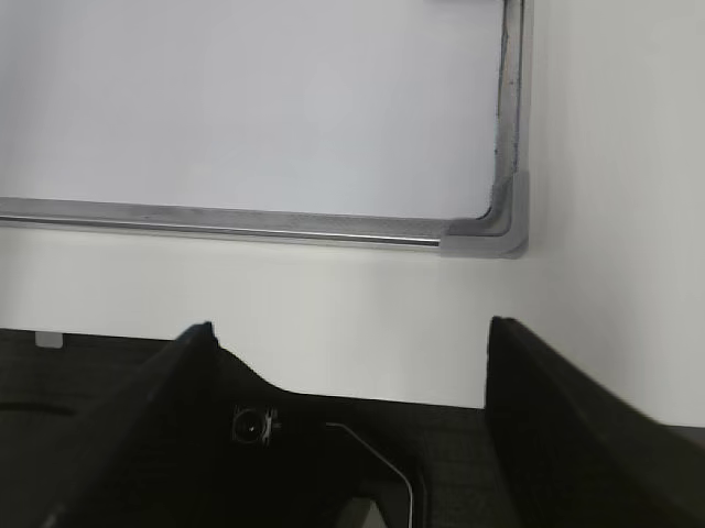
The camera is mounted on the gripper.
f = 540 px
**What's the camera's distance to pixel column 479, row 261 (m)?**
About 0.308 m from the camera.

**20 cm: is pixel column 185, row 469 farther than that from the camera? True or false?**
False

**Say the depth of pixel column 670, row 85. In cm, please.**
Approximately 31.1 cm.

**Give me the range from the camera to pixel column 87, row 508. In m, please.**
0.063 m.

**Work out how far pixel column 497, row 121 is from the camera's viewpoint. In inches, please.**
Roughly 12.5 in from the viewpoint.

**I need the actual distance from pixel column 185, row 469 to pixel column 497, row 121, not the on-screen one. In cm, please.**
Roughly 27.0 cm.

